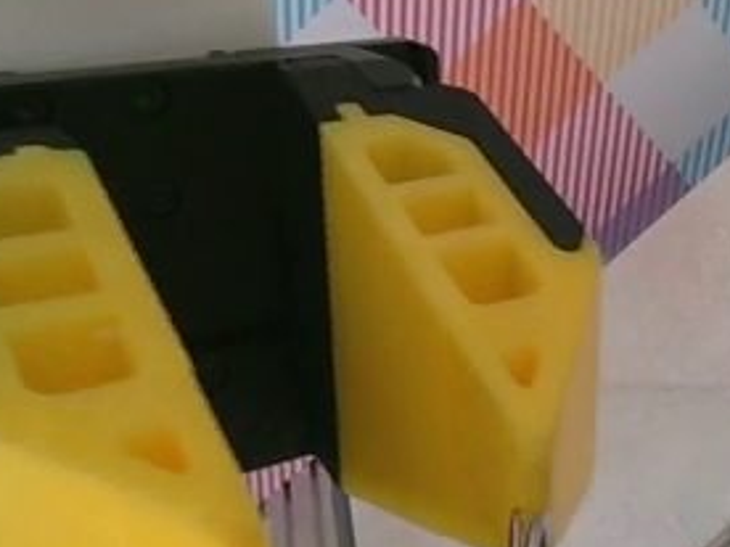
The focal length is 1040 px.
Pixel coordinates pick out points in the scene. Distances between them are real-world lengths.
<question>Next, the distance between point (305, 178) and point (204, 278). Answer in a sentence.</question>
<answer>The distance is about 2.5 centimeters.</answer>
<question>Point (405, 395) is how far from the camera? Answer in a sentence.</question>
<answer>Its depth is about 13.2 centimeters.</answer>
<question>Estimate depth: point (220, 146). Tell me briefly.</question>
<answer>15.7 centimeters or so.</answer>
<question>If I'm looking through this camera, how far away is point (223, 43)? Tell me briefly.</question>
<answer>Around 16.6 centimeters.</answer>
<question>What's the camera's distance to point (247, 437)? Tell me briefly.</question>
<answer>Somewhere near 17.3 centimeters.</answer>
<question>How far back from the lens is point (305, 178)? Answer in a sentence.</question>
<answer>It's about 15.2 centimeters away.</answer>
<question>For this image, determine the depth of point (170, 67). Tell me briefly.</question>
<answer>Approximately 15.4 centimeters.</answer>
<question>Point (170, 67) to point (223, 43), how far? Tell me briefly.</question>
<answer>Close to 1.5 centimeters.</answer>
